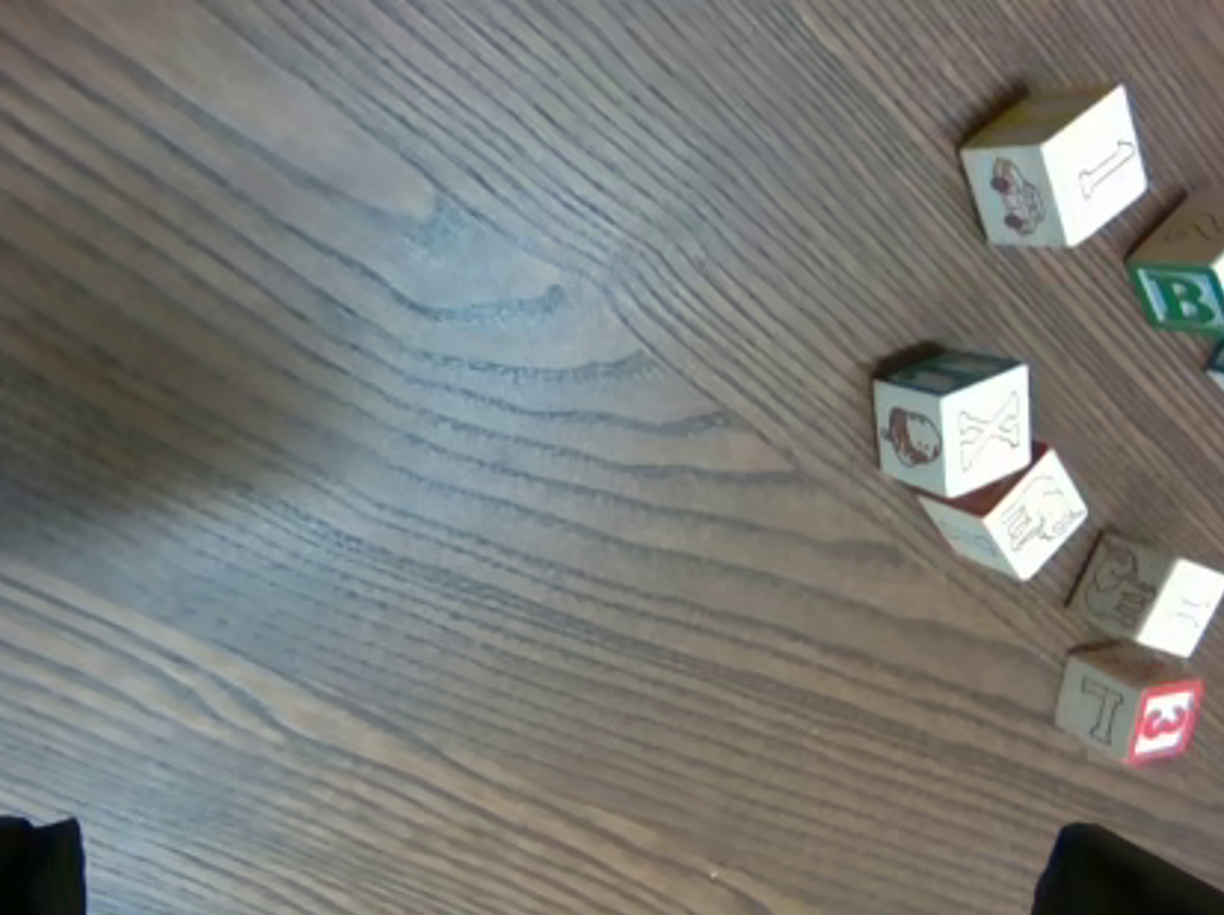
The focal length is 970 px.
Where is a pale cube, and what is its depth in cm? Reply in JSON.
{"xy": [1219, 262], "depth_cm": 28.2}
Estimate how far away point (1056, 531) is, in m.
0.291
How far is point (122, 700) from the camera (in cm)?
23.8
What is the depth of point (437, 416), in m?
0.244
